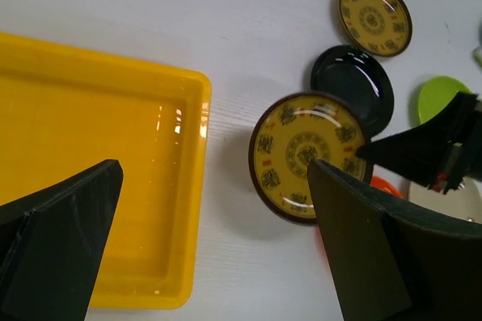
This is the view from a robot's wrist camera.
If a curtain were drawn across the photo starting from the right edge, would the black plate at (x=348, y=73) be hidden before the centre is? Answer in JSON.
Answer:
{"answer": "yes"}
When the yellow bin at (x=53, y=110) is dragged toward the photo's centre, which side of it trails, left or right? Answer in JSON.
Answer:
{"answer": "left"}
